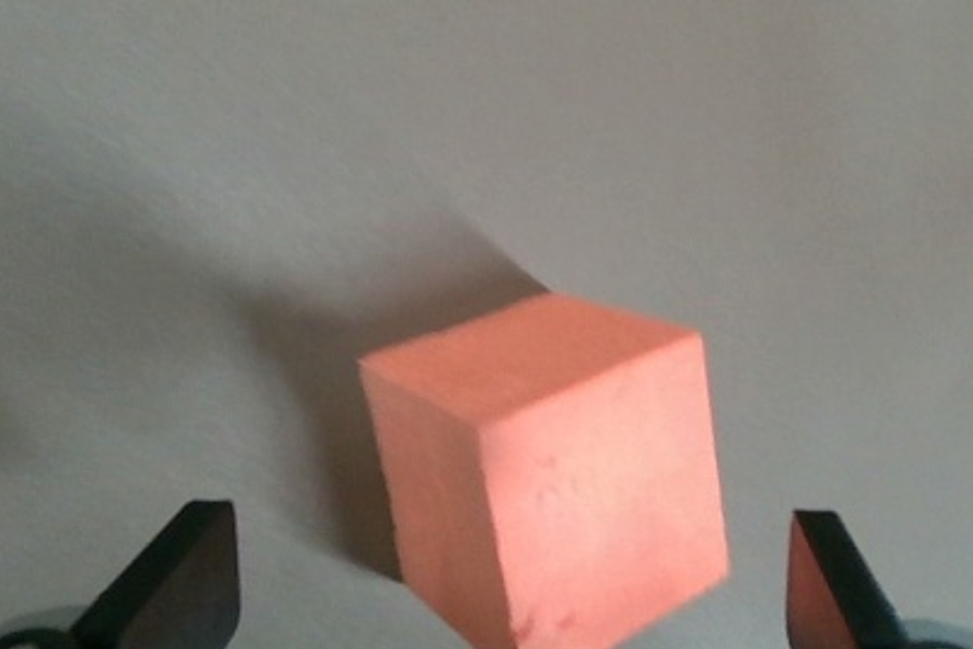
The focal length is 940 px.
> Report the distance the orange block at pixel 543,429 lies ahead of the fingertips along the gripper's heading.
Roughly 1.9 centimeters ahead of the tips.
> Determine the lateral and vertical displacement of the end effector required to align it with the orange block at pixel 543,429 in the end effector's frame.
It's 0.4 centimeters to the right and 2.1 centimeters up.
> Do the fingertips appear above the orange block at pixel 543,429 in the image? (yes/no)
No.
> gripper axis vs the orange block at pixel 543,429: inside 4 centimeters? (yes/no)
yes
